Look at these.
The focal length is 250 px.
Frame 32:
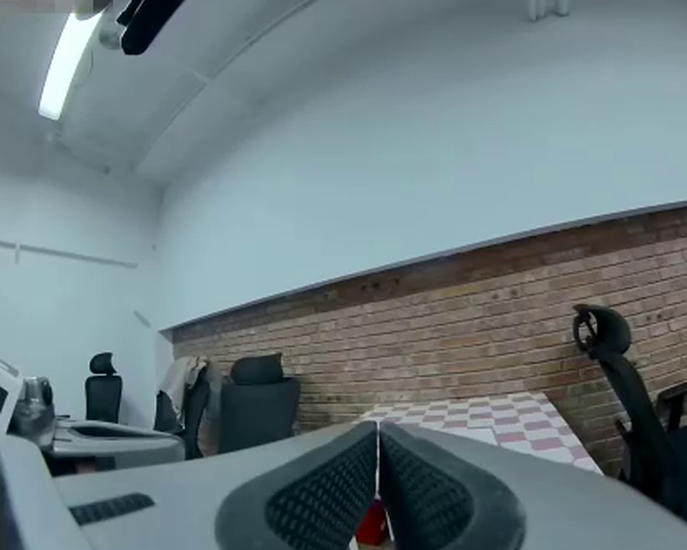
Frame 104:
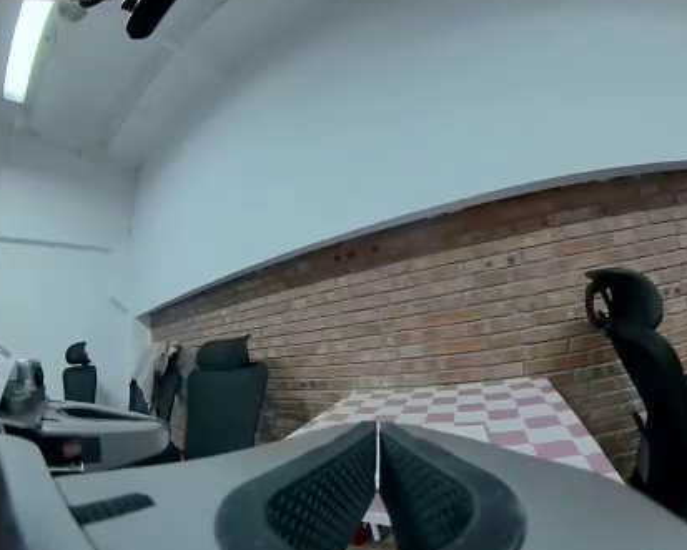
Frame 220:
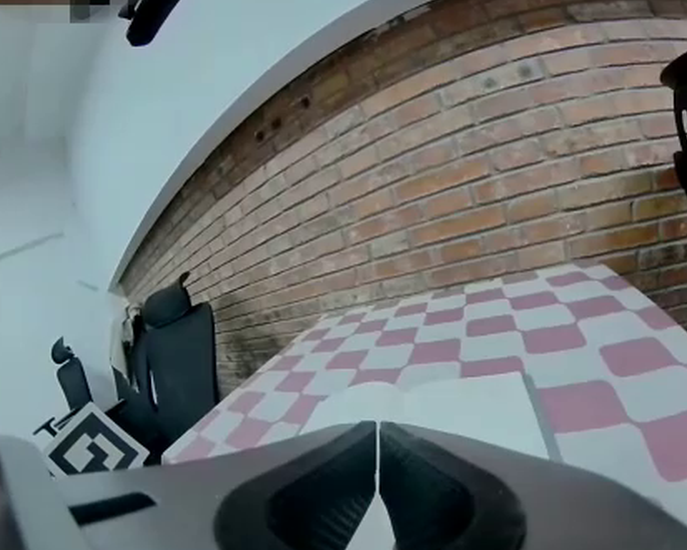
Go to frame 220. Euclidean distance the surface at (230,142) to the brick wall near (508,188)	0.88 m
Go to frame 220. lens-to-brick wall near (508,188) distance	0.48 m
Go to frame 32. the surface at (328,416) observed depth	1.32 m
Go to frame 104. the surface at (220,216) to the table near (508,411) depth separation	0.93 m
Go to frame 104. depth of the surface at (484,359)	0.81 m
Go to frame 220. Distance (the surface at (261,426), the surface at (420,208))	0.57 m
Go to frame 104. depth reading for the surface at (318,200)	1.09 m
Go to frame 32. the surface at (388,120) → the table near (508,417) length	1.50 m
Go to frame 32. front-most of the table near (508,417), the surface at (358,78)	the table near (508,417)
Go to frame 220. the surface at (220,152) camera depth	0.86 m
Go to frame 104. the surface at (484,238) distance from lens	0.86 m
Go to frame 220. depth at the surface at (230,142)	0.82 m
